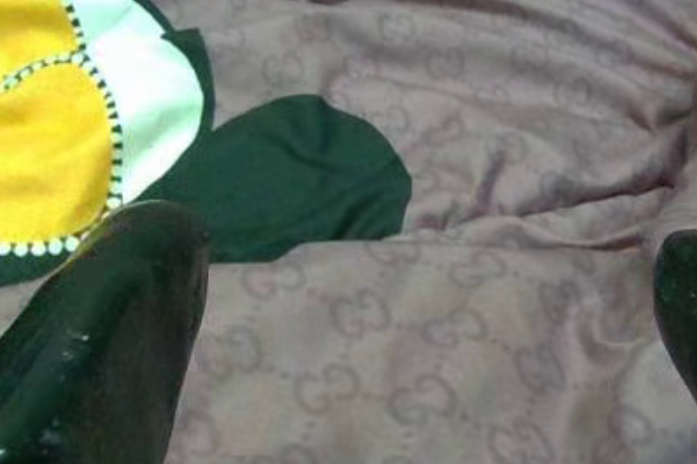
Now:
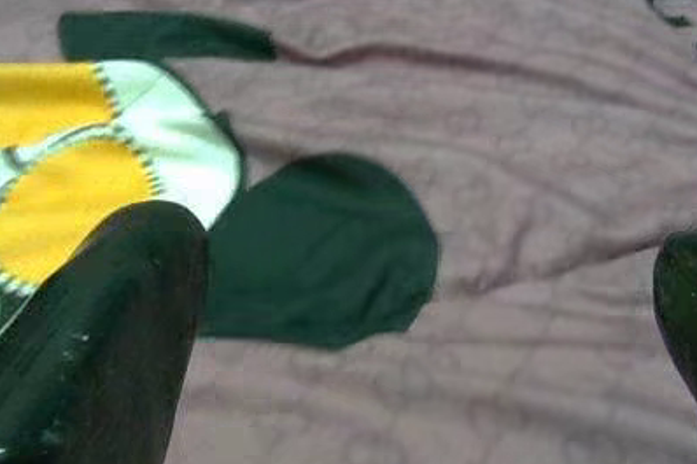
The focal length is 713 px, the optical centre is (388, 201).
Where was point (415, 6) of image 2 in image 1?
out of view
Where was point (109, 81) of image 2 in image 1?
[74, 11]
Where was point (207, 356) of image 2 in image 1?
hidden
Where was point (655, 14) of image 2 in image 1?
out of view
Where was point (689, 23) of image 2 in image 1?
out of view
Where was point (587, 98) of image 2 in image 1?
[586, 43]
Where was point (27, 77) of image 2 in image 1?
out of view
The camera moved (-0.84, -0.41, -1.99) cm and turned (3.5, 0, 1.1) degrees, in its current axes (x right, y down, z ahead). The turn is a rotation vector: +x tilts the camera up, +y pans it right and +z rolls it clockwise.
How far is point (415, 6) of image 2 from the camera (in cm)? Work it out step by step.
Same point in image 1: out of view, so can't triangulate
Depth by eye ≈ 40.8 cm
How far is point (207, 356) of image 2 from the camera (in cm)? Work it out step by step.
Same point in image 1: hidden, so can't triangulate
Depth by eye ≈ 21.5 cm
